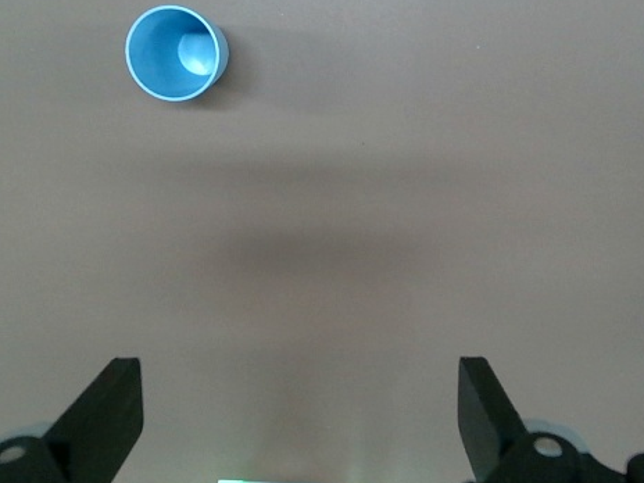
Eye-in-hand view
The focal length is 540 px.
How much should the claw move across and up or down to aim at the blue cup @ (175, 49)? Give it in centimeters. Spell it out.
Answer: fifteen centimetres left and fifteen centimetres up
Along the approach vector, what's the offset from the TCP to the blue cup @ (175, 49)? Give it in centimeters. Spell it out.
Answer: thirty-nine centimetres
